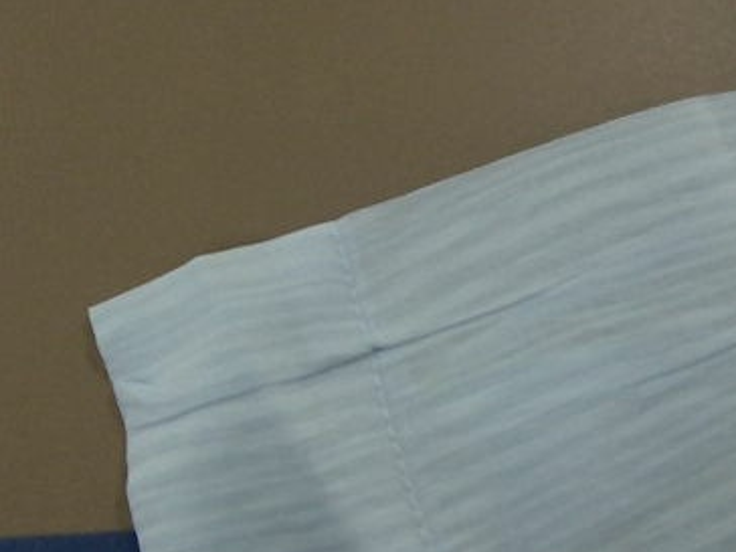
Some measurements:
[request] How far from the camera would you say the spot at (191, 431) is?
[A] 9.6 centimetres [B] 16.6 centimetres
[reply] [B] 16.6 centimetres
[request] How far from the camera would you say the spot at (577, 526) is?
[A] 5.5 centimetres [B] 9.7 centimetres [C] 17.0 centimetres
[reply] [C] 17.0 centimetres
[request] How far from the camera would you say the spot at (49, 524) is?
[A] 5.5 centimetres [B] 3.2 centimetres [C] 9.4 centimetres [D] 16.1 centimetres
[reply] [D] 16.1 centimetres
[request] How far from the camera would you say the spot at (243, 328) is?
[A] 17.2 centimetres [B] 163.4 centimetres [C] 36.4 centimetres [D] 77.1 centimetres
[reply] [A] 17.2 centimetres
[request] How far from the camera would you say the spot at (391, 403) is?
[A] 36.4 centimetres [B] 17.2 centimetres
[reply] [B] 17.2 centimetres
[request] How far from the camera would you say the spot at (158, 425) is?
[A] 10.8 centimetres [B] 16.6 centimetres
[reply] [B] 16.6 centimetres
